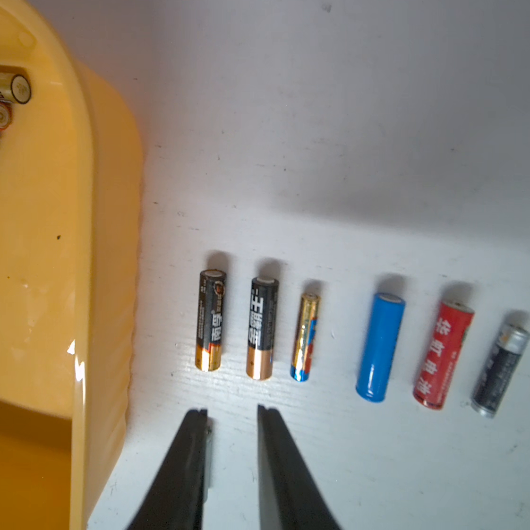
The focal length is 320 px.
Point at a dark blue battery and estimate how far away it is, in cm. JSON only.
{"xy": [386, 318], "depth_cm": 14.7}
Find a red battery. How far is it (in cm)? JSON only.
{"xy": [455, 316], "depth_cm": 14.1}
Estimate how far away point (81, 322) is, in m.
0.11
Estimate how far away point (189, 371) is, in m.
0.18
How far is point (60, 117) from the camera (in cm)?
16.7
